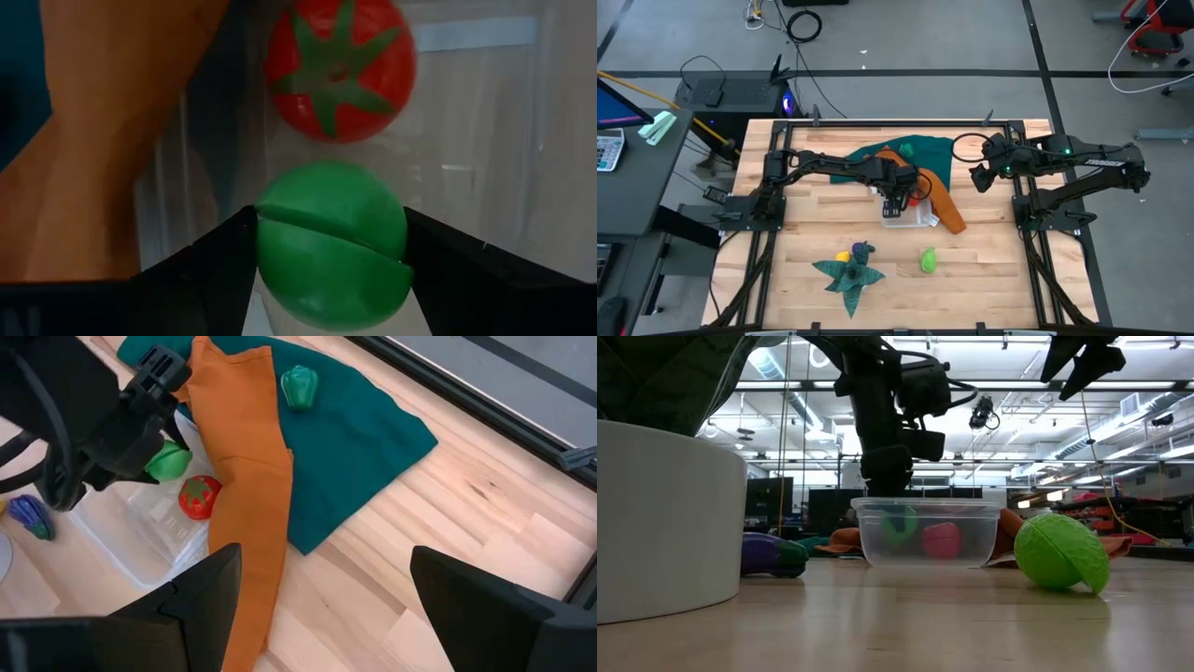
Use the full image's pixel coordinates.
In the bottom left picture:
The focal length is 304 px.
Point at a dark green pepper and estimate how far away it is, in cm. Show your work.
Pixel: (298, 385)
Endpoints: (299, 365), (299, 410)
Span in pixels = 410 - 365 = 45 px
True span ~ 5.7 cm
Distance from the camera = focal length * true span / span in pixels = 304 * 5.7 / 45 = 38.5 cm
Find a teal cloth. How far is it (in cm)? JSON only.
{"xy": [359, 438], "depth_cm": 39.5}
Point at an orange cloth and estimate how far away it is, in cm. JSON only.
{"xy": [248, 476], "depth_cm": 30.9}
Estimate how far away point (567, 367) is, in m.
1.309
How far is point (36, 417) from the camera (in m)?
0.171
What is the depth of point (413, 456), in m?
0.380
